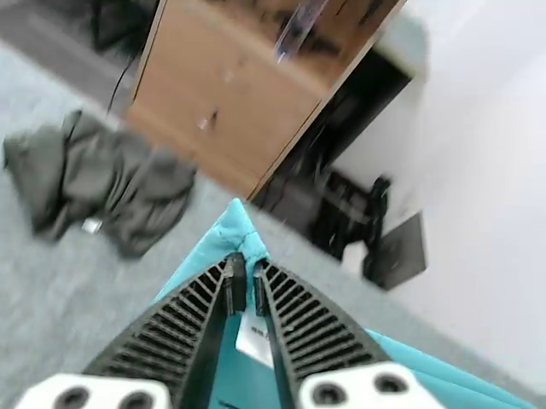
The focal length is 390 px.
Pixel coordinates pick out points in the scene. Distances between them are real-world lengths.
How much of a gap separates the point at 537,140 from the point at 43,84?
99.8 cm

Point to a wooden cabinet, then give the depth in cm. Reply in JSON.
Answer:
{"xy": [257, 95], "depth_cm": 107.9}

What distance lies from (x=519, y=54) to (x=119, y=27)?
1542mm

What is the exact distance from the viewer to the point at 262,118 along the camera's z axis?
111.7 cm

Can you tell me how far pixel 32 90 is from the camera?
54.1cm

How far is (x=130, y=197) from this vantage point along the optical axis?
1.591 ft

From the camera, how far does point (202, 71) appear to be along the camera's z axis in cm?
108.1

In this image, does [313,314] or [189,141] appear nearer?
[313,314]

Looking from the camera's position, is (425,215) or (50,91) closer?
(50,91)

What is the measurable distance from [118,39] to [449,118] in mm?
1409

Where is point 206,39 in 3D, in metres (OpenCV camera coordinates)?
(-0.147, -0.423, 1.022)

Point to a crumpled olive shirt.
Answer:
[95,182]

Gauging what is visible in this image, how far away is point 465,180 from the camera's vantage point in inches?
42.07

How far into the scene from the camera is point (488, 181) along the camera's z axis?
97.6cm

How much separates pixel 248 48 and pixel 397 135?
26.63 inches

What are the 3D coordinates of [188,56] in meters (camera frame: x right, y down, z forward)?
(-0.202, -0.394, 1.065)

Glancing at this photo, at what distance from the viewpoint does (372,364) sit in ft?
0.268

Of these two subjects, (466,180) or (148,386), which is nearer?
(148,386)

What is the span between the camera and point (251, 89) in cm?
107.3

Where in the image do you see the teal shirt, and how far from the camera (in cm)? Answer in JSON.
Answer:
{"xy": [243, 234], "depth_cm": 14.3}
